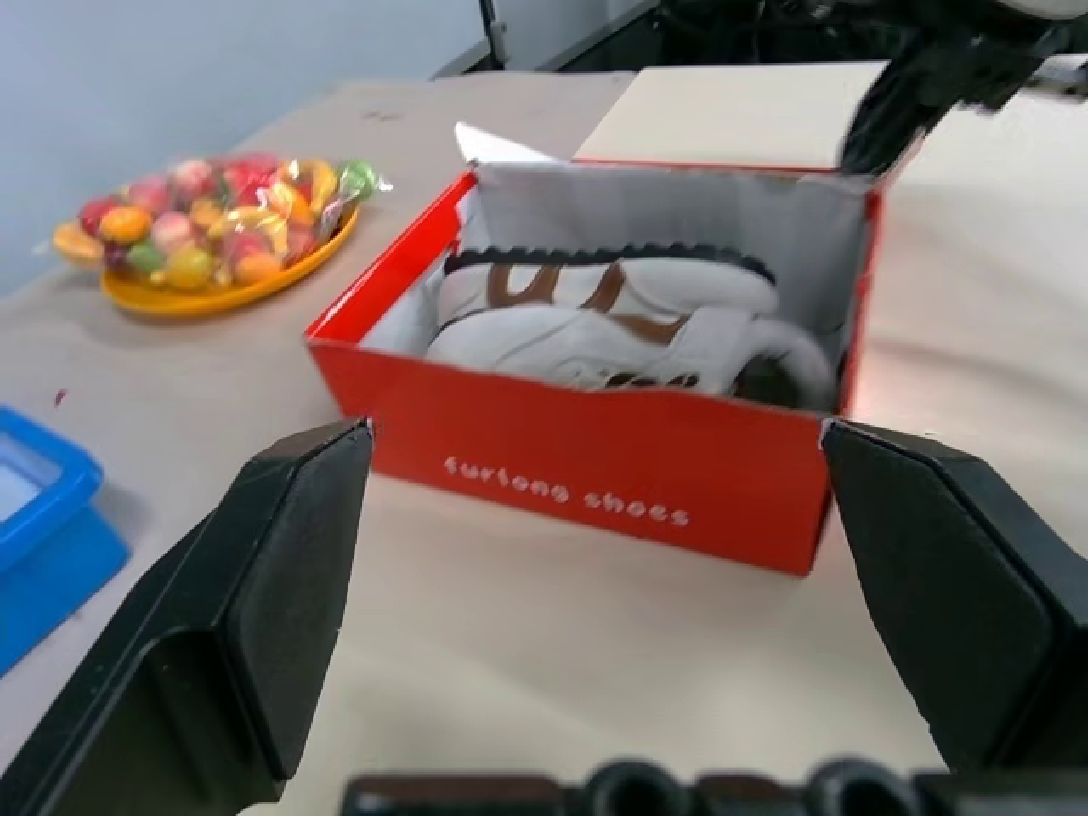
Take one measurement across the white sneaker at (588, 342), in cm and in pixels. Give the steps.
Real size ≈ 14.9 cm
Edge pixels: (445, 329), (829, 364)
Apparent size = √((829 - 445)² + (364 - 329)²) = 386 px
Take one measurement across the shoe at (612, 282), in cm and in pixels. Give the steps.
Real size ≈ 14.8 cm
Edge pixels: (441, 289), (772, 276)
Apparent size = √((772 - 441)² + (289 - 276)²) = 331 px
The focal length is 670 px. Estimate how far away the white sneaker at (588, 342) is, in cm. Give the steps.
Distance from the camera = focal length × real size / apparent size = 670 × 14.9 / 386 = 25.9 cm
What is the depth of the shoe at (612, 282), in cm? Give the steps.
Distance from the camera = focal length × real size / apparent size = 670 × 14.8 / 331 = 30.0 cm
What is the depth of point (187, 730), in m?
0.059
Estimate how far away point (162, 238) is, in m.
0.447
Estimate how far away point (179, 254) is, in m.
0.444
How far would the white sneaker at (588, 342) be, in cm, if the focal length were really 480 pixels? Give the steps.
Distance from the camera = focal length × real size / apparent size = 480 × 14.9 / 386 = 18.5 cm
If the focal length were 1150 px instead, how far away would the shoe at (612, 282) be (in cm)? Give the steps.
Distance from the camera = focal length × real size / apparent size = 1150 × 14.8 / 331 = 51.4 cm
